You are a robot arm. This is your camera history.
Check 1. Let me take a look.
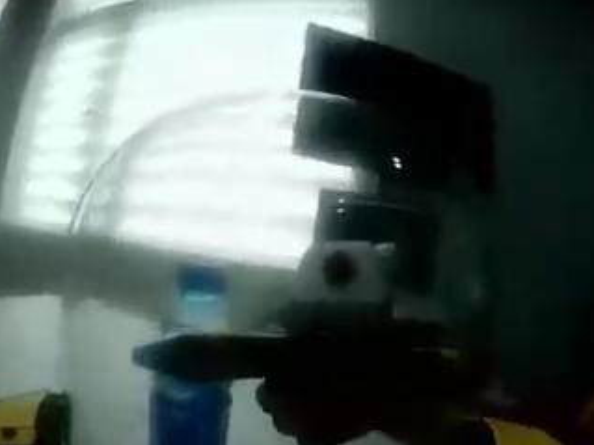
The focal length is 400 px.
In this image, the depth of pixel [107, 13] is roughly 5.8 ft.
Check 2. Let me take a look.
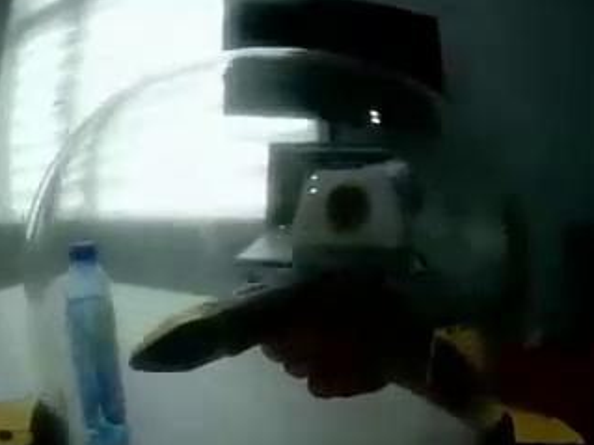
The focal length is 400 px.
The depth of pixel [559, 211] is 3.5 ft.
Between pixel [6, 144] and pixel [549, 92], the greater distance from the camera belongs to pixel [6, 144].
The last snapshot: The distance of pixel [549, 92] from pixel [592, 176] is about 1.0 ft.
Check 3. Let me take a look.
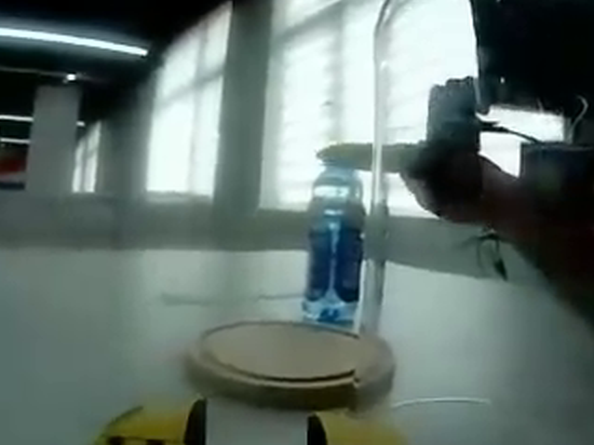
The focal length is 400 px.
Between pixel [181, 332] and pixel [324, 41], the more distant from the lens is pixel [324, 41].
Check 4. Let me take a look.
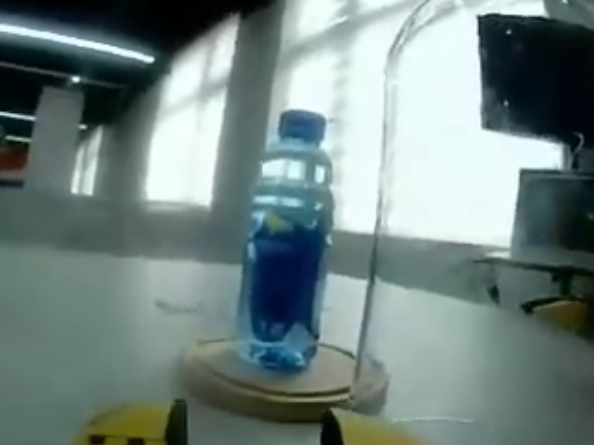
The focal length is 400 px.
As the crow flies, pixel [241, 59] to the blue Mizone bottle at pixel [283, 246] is 10.7 ft.
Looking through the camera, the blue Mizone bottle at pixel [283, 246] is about 1.0 ft away.
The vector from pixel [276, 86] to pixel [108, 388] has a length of 8.7 ft.
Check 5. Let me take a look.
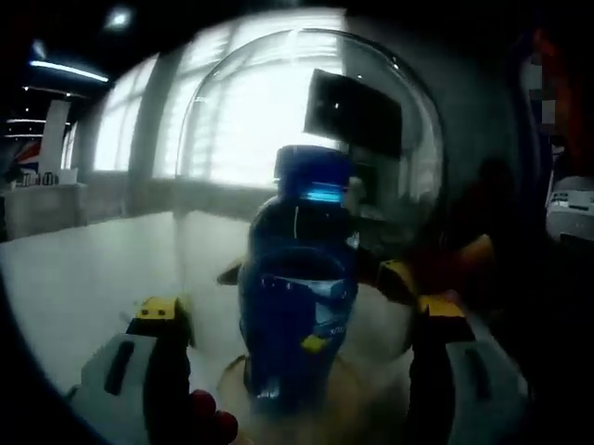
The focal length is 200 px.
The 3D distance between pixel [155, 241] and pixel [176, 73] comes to 7.7 ft.
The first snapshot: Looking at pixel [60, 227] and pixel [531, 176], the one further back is pixel [60, 227].
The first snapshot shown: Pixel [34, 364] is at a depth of 1.6 ft.
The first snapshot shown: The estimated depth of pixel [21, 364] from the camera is 1.5 ft.
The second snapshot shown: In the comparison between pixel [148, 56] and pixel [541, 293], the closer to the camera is pixel [541, 293].
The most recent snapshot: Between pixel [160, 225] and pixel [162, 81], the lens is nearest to pixel [160, 225].
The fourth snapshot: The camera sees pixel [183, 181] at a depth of 12.1 ft.
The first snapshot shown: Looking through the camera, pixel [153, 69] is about 5.3 ft away.
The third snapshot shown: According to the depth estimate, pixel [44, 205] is 3.2 ft from the camera.
